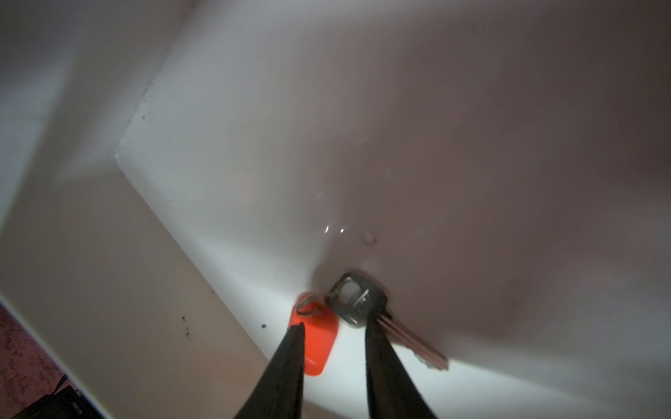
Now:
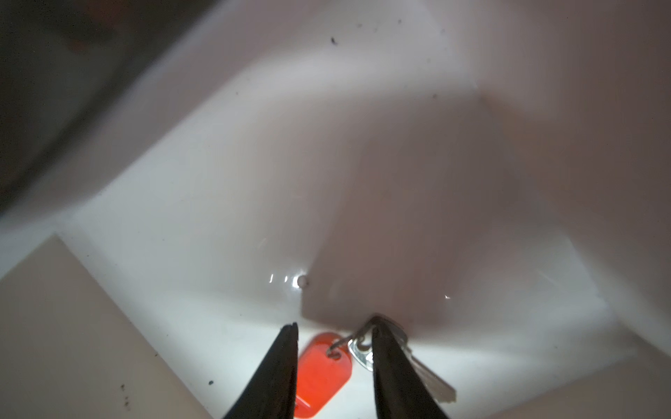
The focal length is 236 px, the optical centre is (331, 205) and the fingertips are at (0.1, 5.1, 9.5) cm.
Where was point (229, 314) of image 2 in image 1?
[280, 263]
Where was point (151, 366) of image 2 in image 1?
[208, 303]
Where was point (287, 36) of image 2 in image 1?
out of view
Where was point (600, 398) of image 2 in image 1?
out of view
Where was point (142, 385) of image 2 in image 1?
[201, 319]
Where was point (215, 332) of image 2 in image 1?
[266, 279]
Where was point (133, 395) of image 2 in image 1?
[193, 328]
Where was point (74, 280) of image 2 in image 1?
[134, 211]
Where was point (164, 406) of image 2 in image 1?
[221, 340]
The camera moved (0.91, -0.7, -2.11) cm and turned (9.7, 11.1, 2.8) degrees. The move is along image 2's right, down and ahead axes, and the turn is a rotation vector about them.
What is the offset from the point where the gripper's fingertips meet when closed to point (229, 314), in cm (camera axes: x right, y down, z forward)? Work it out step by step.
Match in image 1: (280, 263)
Lens distortion: small
With the camera's turn undone = (280, 263) rotated by (-9.7, -11.1, -2.8) degrees = (229, 317)
Parallax in y = 317 - 314 = 3 px, too small to triangulate
Estimated depth ≈ 11.3 cm
Right of the camera ≈ -4.9 cm
Down from the camera ≈ 4.9 cm
From the fingertips = (right, down, depth) - fingertips = (-4.9, 4.9, 11.3) - (0.1, 5.1, 9.5) = (-5.0, -0.2, 1.8) cm
Would closing now pinch that exact spot? no
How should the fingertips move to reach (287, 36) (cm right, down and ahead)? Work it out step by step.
Match in image 1: out of view, so can't triangulate
Estimated depth ≈ 8.5 cm
Right of the camera ≈ -1.6 cm
Down from the camera ≈ -5.7 cm
From the fingertips = (right, down, depth) - fingertips = (-1.6, -5.7, 8.5) - (0.1, 5.1, 9.5) = (-1.7, -10.8, -1.0) cm
Would closing now pinch that exact spot? no
